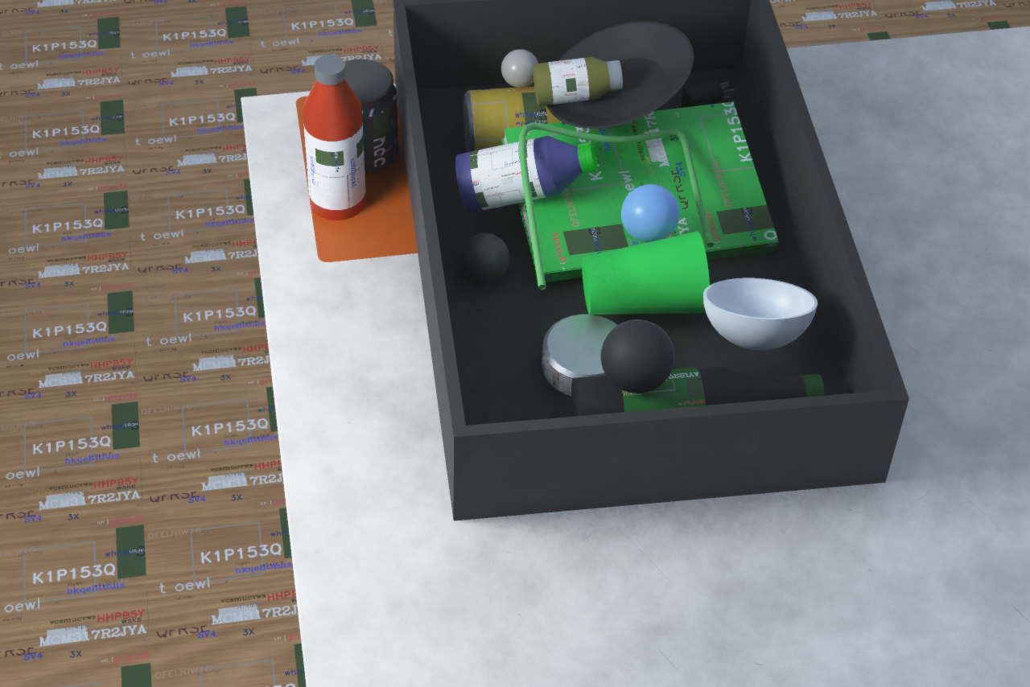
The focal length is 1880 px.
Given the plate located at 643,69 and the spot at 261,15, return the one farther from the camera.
The spot at 261,15
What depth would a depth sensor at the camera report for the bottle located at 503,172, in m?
1.85 metres
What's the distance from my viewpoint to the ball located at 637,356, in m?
1.67 metres
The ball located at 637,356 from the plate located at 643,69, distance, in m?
0.42 metres
